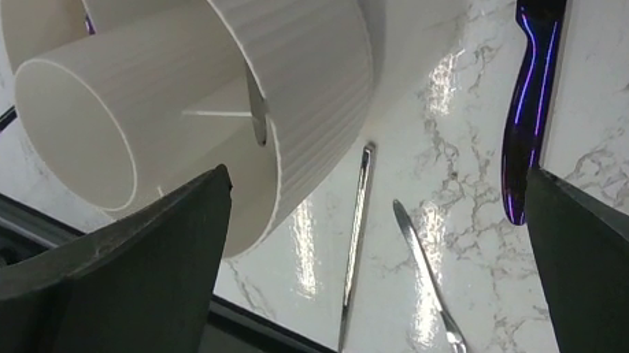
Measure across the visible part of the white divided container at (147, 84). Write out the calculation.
Physical size: about 13.8 cm
Edge pixels: (17, 105), (369, 49)
Size in pixels = sqrt((369 - 17)^2 + (105 - 49)^2) = 356 px
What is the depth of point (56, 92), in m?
0.202
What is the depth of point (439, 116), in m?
0.261
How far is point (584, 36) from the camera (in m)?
0.214
